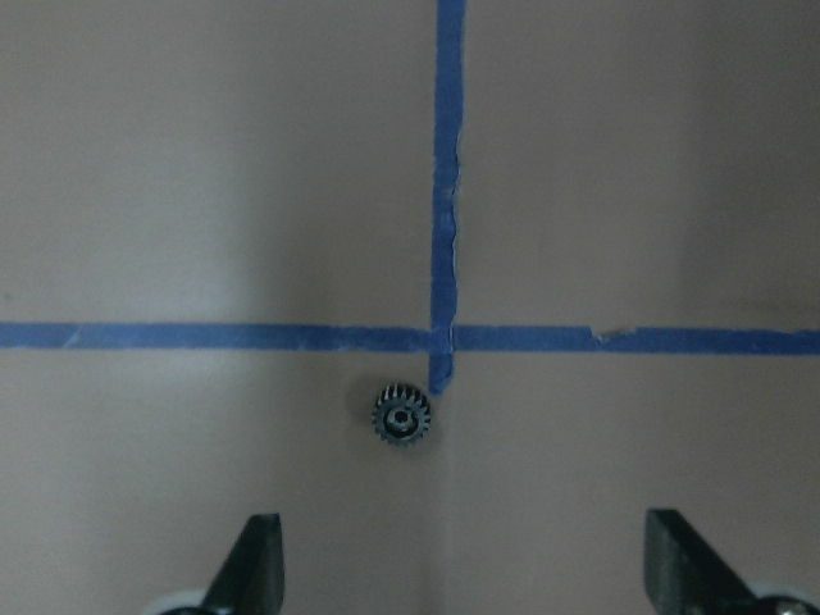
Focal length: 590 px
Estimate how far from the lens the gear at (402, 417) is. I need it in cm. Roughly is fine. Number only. 22
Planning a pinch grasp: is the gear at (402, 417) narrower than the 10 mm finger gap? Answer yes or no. No.
